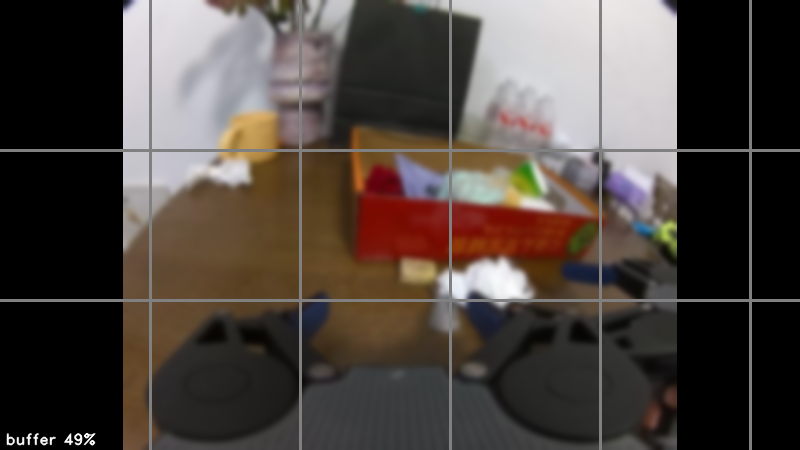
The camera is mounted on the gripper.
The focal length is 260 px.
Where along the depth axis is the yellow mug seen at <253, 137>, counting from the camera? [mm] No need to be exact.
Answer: Approximately 370 mm.
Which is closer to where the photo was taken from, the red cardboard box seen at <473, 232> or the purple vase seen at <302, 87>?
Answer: The red cardboard box.
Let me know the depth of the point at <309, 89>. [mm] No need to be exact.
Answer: Approximately 424 mm.
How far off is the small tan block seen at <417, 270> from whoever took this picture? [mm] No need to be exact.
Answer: Approximately 227 mm.
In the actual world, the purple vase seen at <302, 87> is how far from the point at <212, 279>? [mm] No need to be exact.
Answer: Approximately 391 mm.
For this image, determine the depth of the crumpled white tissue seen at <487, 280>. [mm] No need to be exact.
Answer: Approximately 198 mm.
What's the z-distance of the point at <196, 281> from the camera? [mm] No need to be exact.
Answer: Approximately 180 mm.
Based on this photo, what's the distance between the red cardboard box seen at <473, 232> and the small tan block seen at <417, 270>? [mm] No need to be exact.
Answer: Approximately 65 mm.
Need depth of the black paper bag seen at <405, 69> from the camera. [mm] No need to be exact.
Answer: Approximately 430 mm.
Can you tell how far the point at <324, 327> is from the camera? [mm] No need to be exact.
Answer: Approximately 178 mm.
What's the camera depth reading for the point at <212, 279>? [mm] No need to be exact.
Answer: Approximately 188 mm.
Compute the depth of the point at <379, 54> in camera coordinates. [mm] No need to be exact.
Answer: Approximately 407 mm.
